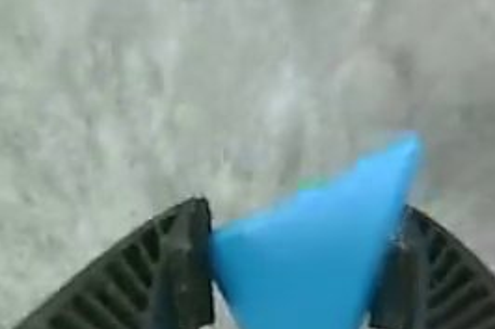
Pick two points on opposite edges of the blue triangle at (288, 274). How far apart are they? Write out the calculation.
Actual size ~ 2.4 cm
Edges: (210, 247), (369, 302)
Apparent size = sqrt((369 - 210)**2 + (302 - 247)**2) = 168 px
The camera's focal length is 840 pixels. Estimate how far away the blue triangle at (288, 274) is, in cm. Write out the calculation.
Distance = focal length * actual size / apparent size = 840 * 2.4 / 168 = 12.0 cm
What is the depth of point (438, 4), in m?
0.17
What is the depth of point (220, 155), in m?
0.18
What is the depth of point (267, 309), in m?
0.12
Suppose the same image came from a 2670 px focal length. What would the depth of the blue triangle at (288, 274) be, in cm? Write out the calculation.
Distance = focal length * actual size / apparent size = 2670 * 2.4 / 168 = 38.1 cm
